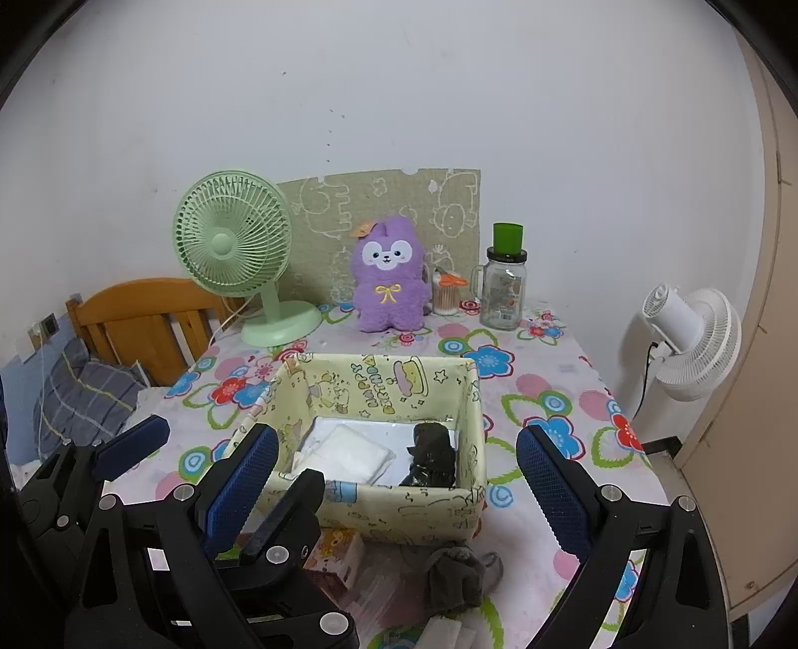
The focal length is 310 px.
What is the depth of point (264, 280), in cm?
47.2
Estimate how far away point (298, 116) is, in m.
0.478
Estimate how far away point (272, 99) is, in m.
0.453
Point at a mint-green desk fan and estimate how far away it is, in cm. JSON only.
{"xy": [231, 226], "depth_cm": 38.5}
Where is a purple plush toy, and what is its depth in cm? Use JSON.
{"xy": [392, 294], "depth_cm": 52.8}
